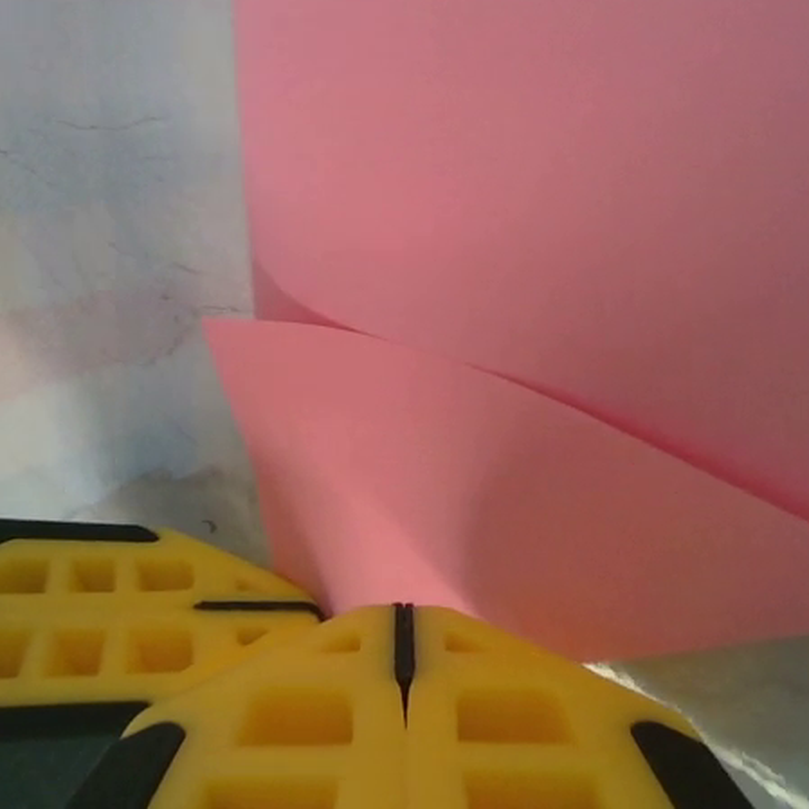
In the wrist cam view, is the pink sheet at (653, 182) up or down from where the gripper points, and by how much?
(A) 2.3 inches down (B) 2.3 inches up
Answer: B
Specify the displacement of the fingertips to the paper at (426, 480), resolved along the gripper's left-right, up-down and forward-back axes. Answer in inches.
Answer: 0.1 inches right, 0.6 inches up, 0.7 inches forward
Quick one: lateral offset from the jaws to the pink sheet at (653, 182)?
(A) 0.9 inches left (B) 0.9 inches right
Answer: B
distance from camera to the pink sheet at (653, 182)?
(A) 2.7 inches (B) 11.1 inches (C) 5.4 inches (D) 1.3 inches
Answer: A
